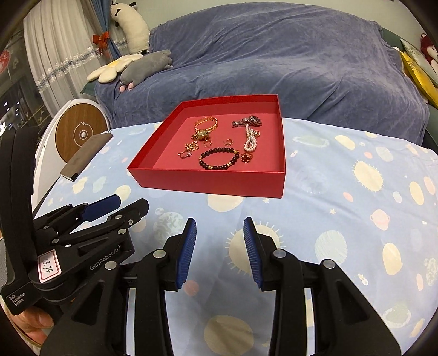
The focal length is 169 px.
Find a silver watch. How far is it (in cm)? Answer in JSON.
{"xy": [247, 121], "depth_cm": 33.3}
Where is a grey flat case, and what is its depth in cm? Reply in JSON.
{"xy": [85, 156], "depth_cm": 41.1}
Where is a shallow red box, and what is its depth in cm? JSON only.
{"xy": [213, 182], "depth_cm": 22.2}
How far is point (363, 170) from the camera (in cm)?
20.9
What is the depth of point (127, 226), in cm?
12.3
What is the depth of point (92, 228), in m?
0.098
